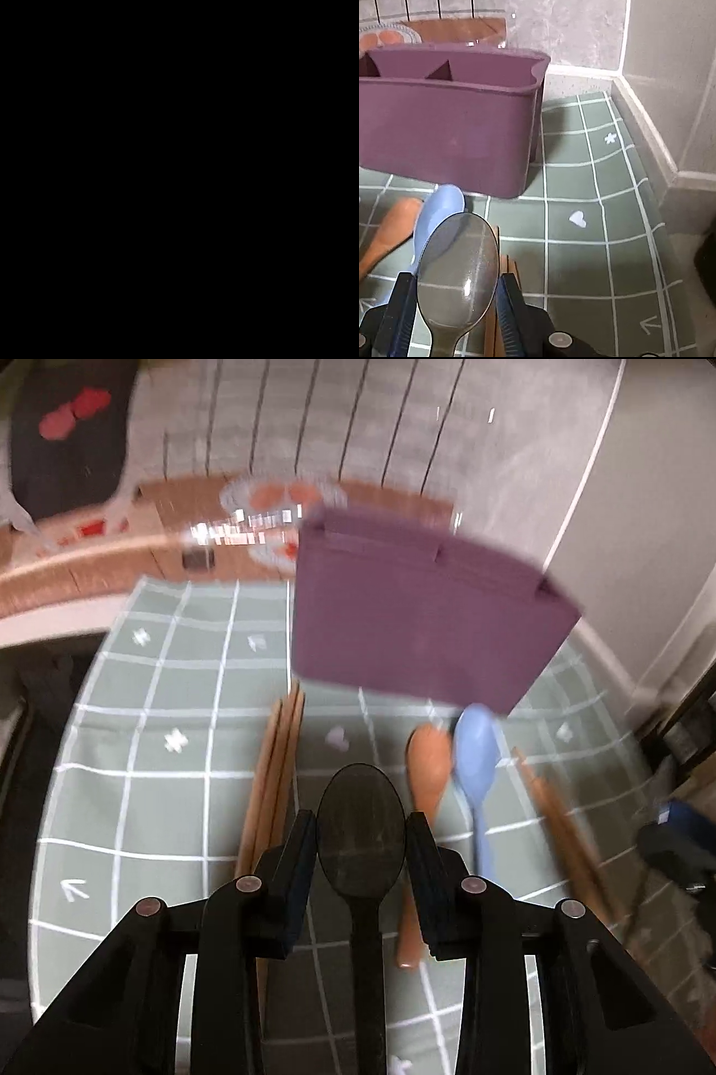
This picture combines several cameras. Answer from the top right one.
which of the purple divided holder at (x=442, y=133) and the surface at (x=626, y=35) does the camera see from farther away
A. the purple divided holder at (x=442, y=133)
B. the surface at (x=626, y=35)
B
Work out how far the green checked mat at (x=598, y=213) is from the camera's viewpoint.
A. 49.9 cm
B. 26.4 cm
B
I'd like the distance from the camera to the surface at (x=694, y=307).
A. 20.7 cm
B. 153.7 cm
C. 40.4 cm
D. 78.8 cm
A
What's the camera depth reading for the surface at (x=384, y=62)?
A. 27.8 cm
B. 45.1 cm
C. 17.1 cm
A
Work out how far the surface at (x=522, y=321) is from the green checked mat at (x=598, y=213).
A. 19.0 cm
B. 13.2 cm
A
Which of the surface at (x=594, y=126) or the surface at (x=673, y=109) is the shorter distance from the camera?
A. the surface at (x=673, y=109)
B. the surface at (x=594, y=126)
A
